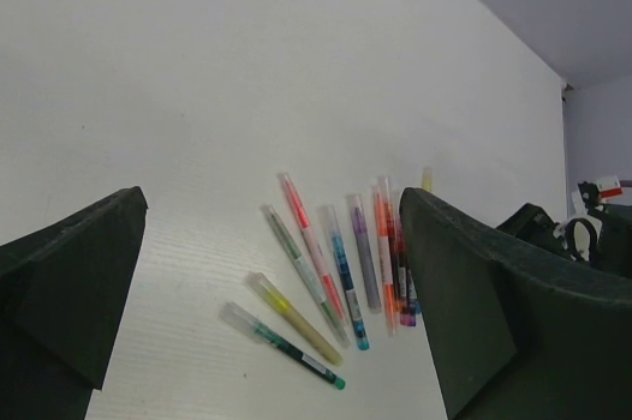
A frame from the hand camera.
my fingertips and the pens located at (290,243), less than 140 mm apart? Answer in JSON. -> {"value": false}
